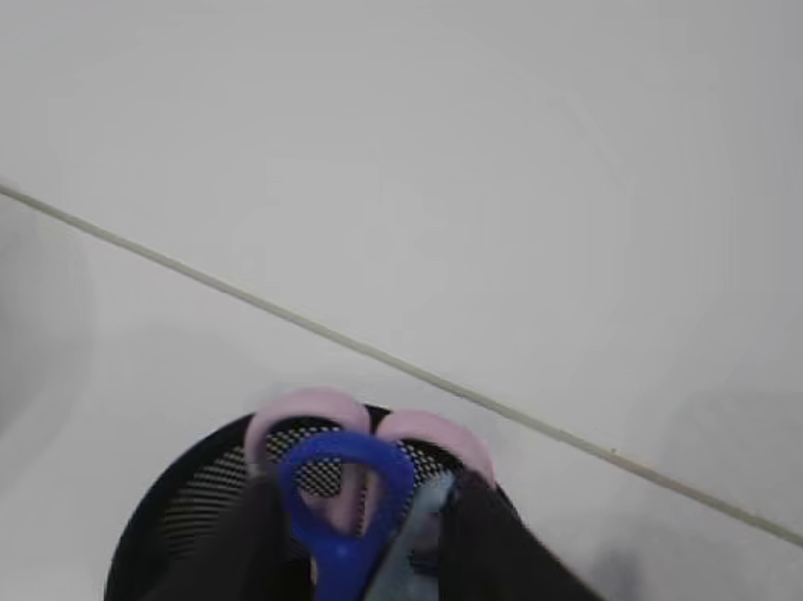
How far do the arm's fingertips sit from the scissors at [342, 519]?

3.1 cm

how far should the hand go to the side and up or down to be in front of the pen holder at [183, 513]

left 3.6 cm, down 2.3 cm

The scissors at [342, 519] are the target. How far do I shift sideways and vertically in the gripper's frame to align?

left 0.3 cm, down 2.2 cm

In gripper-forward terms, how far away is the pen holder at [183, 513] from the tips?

2.6 cm

